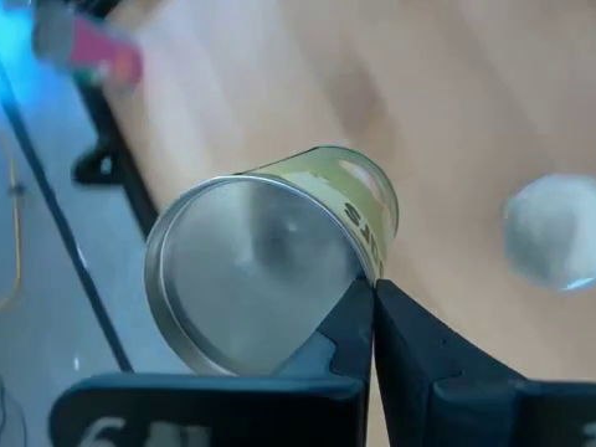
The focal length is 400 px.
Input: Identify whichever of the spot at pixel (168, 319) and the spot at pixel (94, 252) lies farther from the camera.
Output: The spot at pixel (94, 252).
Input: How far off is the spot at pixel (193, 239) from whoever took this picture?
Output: 12.8 cm.
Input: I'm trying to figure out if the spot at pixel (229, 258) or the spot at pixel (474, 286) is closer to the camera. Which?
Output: The spot at pixel (229, 258).
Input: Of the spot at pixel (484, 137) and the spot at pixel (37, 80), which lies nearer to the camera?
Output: The spot at pixel (484, 137).
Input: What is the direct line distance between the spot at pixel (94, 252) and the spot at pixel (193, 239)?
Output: 181.2 cm.
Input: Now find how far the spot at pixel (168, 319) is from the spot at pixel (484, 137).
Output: 29.5 cm.
